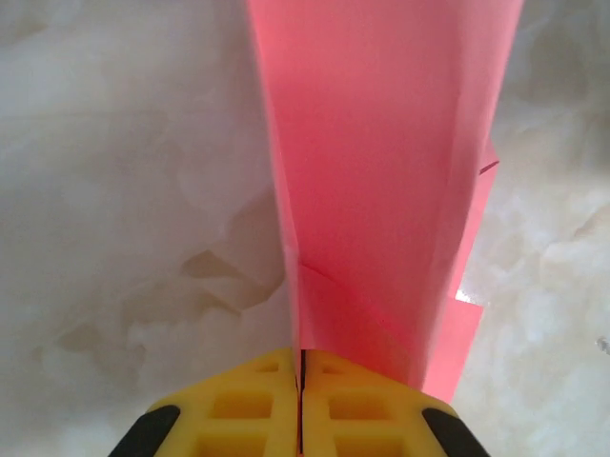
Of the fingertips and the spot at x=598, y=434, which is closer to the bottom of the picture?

The spot at x=598, y=434 is closer to the bottom edge than the fingertips.

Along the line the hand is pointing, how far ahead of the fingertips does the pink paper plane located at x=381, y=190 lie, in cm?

3.4 centimetres.

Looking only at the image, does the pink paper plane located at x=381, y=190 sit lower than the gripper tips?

No.

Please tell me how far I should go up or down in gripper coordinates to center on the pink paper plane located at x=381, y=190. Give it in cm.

Shift 3.5 centimetres up.

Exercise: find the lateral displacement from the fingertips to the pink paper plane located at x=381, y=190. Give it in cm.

Something like 2.3 centimetres to the right.

